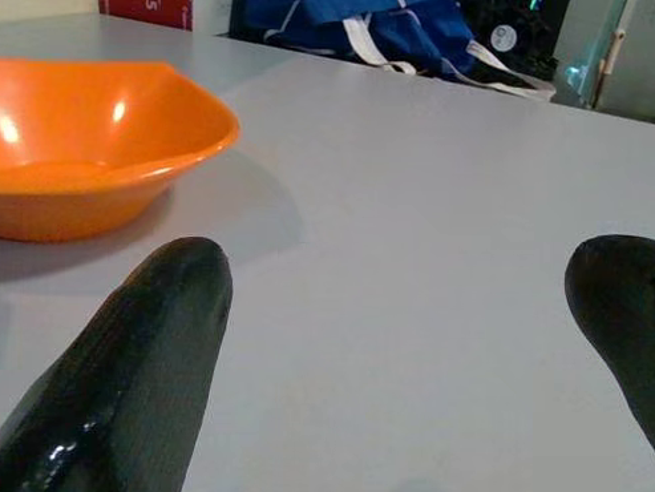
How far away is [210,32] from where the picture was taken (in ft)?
2.71

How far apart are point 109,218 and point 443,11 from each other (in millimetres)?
745

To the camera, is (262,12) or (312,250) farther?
(262,12)

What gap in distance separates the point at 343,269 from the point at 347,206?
7.3 centimetres

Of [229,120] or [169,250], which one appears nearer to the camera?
[169,250]

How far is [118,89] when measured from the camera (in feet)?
1.10

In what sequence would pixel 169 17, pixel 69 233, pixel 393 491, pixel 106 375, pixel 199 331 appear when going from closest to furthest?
pixel 106 375 → pixel 199 331 → pixel 393 491 → pixel 69 233 → pixel 169 17

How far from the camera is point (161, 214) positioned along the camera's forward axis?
0.30 m

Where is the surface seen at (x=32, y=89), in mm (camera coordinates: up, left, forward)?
(92, 173, 321)

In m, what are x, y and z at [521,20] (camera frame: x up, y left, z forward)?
(0.412, -0.355, 0.937)

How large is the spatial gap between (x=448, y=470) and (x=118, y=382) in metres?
0.14

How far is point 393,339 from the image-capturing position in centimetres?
23.2

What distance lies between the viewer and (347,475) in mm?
172

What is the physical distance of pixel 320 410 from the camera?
0.19 m

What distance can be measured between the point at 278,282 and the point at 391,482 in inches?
4.43

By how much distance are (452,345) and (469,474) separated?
0.06 m

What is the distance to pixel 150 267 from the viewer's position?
8.4 centimetres

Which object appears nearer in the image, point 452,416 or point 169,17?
point 452,416

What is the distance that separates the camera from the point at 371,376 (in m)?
0.21

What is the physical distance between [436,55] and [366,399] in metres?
0.73

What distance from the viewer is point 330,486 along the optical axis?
0.553 feet

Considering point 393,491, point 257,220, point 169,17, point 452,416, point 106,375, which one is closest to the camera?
point 106,375

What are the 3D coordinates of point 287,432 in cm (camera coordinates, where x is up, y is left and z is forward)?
(-6.2, 1.3, 18.4)
